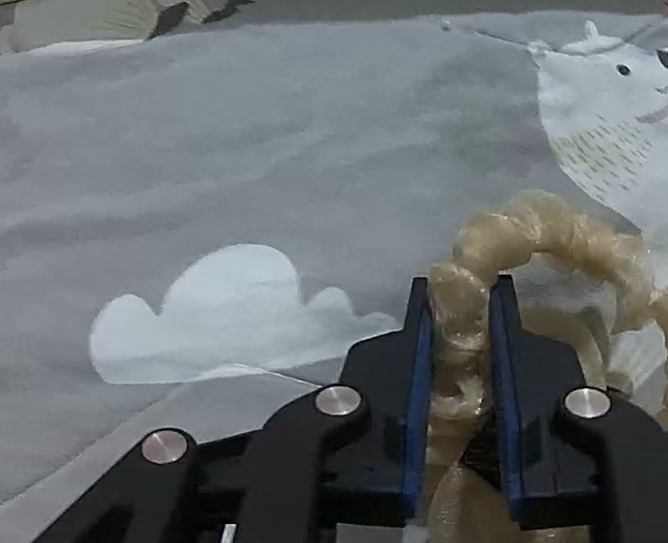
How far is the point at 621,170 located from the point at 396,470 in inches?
4.86

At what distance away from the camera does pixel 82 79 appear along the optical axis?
0.18 m

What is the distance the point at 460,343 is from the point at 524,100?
3.41 inches

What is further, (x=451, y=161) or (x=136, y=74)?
(x=136, y=74)

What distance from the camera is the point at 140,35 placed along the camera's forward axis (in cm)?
18.2

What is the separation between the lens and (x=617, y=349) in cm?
11.8

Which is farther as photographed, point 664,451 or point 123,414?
point 123,414

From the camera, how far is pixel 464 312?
113 mm

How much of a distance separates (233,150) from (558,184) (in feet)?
0.31

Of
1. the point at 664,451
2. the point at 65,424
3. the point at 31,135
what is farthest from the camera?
the point at 31,135

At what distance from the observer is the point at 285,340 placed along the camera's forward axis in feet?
0.47

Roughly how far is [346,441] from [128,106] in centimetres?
13.9

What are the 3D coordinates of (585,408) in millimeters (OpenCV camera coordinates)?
(33, 20, 70)

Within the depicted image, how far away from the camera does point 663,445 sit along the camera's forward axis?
61 mm

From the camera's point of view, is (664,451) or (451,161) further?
(451,161)

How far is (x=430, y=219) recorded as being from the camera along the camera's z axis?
150 mm

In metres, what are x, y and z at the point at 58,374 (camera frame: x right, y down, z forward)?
(-0.078, 0.032, 0.144)

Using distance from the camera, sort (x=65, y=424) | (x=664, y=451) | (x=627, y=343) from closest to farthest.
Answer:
(x=664, y=451) → (x=627, y=343) → (x=65, y=424)

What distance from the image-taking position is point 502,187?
0.15m

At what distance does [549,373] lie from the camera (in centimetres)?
8.2

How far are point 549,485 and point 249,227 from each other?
0.360 feet

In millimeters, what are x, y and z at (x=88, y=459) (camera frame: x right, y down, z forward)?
(-67, 52, 136)

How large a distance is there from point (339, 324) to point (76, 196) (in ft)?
0.30
